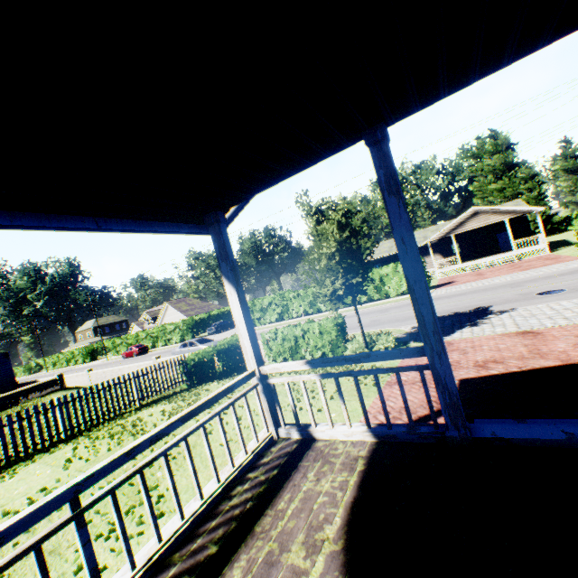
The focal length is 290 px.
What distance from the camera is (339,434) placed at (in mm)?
3811

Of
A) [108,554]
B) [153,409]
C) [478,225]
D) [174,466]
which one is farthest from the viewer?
[478,225]

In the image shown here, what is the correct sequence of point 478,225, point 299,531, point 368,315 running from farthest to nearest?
point 478,225, point 368,315, point 299,531

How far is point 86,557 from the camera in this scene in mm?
2229

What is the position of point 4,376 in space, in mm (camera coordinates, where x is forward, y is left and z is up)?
(27484, 27098, -8288)

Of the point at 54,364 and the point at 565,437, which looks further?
the point at 54,364

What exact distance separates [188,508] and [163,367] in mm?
9828

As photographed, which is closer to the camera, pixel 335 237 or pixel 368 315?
pixel 335 237

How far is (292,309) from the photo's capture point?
33.8m

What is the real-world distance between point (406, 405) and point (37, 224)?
14.4 ft

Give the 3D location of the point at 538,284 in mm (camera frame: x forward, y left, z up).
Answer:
(16500, -14257, 284)

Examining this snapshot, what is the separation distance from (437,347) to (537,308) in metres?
12.3

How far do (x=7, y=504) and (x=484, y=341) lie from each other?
12711mm

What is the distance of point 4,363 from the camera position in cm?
2767

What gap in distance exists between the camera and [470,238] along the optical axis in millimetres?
35875

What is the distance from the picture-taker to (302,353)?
1330cm

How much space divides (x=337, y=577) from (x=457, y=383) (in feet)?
19.0

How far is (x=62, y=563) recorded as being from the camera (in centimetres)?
396

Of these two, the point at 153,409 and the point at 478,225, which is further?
the point at 478,225

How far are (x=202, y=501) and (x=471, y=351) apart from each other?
8.79 meters

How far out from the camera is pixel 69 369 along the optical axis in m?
54.0

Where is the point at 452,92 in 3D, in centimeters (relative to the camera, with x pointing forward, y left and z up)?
(279, -159, 190)

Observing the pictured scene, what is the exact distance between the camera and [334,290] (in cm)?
1140
